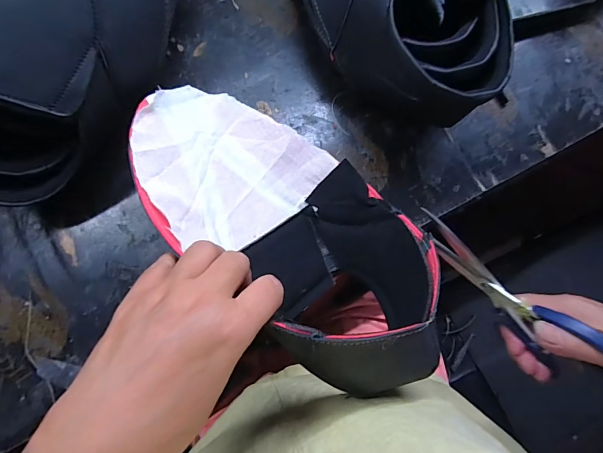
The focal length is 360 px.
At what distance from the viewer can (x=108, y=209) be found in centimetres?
35.2

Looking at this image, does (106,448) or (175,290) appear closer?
(106,448)

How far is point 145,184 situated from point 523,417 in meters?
1.312

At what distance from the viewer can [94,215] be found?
349 millimetres

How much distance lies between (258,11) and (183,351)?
37.5 cm

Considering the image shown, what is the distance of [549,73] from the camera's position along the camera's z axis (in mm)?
410

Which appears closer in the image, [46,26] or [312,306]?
[46,26]

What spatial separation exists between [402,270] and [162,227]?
0.190 metres

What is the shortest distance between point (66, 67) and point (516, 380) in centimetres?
133.0

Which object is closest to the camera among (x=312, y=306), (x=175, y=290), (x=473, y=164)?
(x=175, y=290)

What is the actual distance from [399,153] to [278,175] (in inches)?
5.26

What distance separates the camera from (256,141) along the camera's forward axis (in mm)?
349

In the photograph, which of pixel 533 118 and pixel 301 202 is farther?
pixel 533 118

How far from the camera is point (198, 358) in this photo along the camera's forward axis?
17.9 centimetres

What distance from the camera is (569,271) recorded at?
0.640m

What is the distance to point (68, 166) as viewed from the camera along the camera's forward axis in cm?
30.6

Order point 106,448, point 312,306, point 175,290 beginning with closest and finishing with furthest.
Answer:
point 106,448 → point 175,290 → point 312,306

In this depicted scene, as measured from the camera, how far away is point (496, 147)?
38.9 cm

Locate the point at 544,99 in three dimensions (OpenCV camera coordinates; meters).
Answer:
(0.268, -0.140, 0.403)

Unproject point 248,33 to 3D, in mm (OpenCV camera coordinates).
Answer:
(-58, -209, 397)

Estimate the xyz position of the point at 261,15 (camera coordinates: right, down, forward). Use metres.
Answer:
(-0.044, -0.233, 0.403)

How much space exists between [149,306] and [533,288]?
2.239ft

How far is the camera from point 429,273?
276mm
